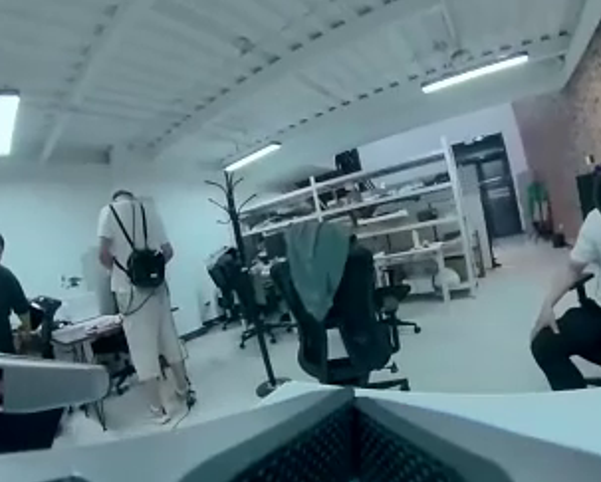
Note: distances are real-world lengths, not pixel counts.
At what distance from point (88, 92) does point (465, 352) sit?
161.52 inches

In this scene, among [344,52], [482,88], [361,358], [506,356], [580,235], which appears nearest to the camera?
[580,235]

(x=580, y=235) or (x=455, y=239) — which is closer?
(x=580, y=235)

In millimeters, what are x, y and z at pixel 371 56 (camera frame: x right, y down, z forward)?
(717, -1999, 2834)

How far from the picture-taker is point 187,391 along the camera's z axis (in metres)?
2.252

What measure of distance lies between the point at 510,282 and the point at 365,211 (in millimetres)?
2158

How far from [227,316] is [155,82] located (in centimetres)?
346.2

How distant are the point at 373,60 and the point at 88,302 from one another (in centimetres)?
387.0

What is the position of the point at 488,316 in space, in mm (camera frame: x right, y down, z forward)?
(1759, 724, 2408)

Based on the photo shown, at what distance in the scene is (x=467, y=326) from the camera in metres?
2.378

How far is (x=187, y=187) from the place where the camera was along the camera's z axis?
457.1 centimetres

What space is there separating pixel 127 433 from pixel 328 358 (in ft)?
5.737

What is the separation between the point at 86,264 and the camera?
10.652ft

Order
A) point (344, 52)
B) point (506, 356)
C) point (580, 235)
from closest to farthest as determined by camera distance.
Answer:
point (580, 235)
point (506, 356)
point (344, 52)

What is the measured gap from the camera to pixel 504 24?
86.37 inches

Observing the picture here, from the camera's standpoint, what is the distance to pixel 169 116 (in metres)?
3.457

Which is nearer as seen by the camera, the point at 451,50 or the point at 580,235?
the point at 580,235

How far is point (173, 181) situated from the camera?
14.482ft

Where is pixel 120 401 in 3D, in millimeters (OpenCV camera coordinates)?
(-1748, 1494, 2464)

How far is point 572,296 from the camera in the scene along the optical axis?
2104 mm

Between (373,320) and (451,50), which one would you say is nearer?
(373,320)

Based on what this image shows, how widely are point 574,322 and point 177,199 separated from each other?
4738 mm

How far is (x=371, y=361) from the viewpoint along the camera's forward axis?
138.2 cm
